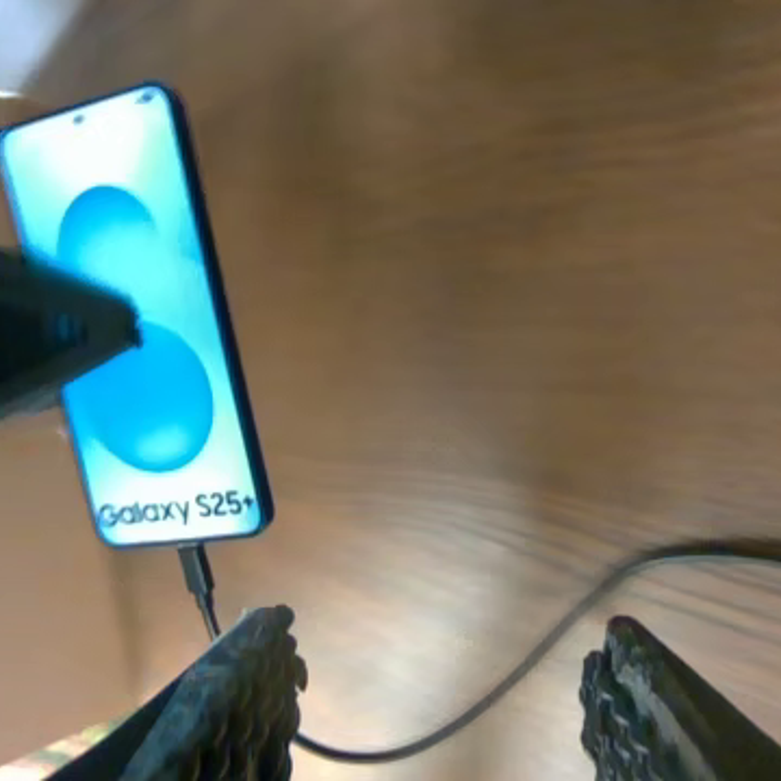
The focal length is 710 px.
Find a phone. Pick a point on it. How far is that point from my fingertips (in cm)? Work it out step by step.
Where the fingertips would meet: pixel (447, 646), depth ~ 9.5 cm
Phone: pixel (96, 161), depth ~ 24.2 cm
Forward = object depth - fingertip depth = 24.2 - 9.5 = 14.7 cm
Right of the fingertips ~ -12.2 cm
Down from the fingertips ~ -11.3 cm
Total distance = sqrt(forward**2 + right**2 + down**2) = sqrt(14.7**2 + (-12.2)**2 + (-11.3)**2) = 22.2 cm
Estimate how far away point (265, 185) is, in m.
0.458
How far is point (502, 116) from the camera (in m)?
0.298
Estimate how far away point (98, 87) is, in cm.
66.7
